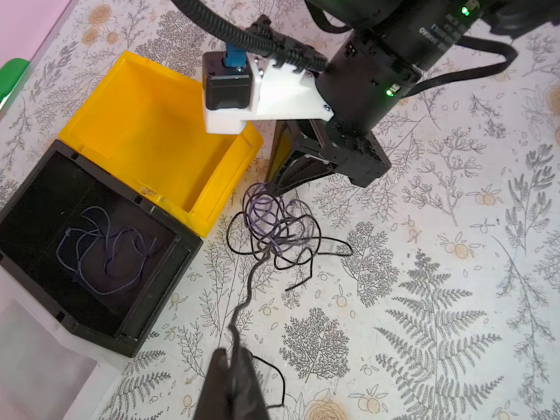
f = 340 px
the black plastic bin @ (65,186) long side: 0.182 meters
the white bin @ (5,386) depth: 0.347 meters
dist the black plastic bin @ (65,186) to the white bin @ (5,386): 0.200 meters
